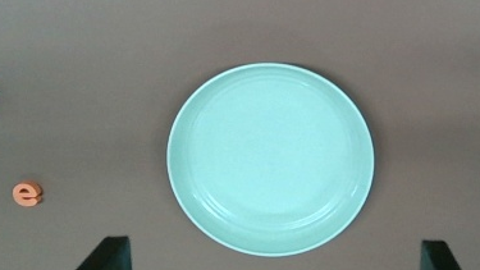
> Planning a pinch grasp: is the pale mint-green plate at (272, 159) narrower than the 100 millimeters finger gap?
nope
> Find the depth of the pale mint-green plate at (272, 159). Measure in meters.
0.494 meters
